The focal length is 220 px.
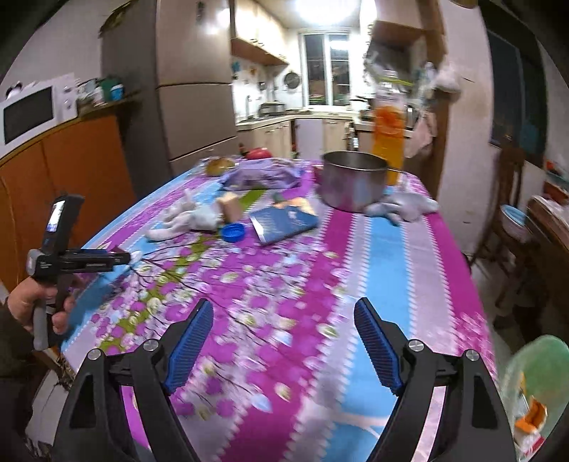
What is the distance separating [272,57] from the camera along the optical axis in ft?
6.740

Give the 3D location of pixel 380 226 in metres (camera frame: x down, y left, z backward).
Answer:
(-0.028, -0.165, -0.349)

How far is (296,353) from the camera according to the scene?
184 mm

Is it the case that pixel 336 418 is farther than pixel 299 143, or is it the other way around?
pixel 299 143

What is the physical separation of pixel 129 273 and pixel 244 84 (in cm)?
287.5

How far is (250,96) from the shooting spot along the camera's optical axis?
2.335 meters

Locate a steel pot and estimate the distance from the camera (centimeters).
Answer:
(352, 180), 35.5 centimeters

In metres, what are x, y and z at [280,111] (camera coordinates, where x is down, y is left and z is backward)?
(-1.837, 0.053, -2.653)

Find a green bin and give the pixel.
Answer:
[533,387]

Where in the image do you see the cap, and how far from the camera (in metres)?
(233, 233), 0.351 metres

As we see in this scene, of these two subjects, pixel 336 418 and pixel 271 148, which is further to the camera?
pixel 271 148

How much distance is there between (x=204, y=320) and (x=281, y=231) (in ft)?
0.757

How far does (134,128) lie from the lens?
2.521 ft

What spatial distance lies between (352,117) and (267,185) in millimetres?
2652

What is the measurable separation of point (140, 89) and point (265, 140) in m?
1.299

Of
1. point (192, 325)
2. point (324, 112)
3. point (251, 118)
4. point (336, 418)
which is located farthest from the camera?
point (324, 112)

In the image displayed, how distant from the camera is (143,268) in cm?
29.2

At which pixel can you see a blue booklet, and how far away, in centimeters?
(285,220), 33.2 centimeters

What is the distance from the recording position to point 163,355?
68 mm

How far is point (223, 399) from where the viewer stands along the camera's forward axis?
146 millimetres

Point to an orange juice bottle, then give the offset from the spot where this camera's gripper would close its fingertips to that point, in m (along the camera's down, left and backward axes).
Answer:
(389, 142), offset (-0.275, -0.250, -0.309)

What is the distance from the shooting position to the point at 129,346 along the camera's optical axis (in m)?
0.182
